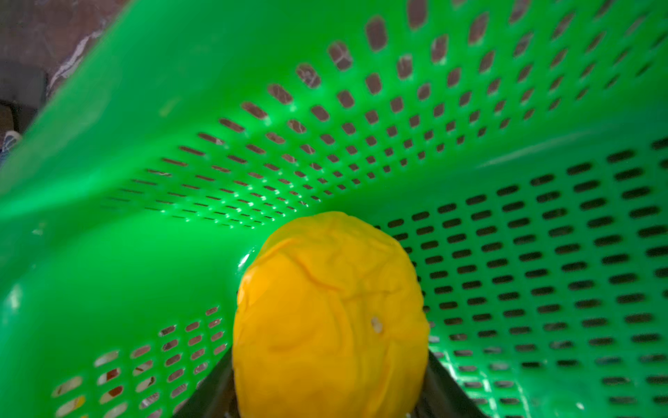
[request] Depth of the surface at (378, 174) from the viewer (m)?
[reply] ~0.10 m
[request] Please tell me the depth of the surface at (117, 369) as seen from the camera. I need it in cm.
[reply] ~11 cm
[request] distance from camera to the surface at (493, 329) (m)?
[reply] ~0.10 m
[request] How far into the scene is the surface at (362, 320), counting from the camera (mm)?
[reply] ~65 mm
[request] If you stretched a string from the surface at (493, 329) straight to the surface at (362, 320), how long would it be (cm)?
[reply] ~7 cm
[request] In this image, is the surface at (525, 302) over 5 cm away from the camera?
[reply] Yes
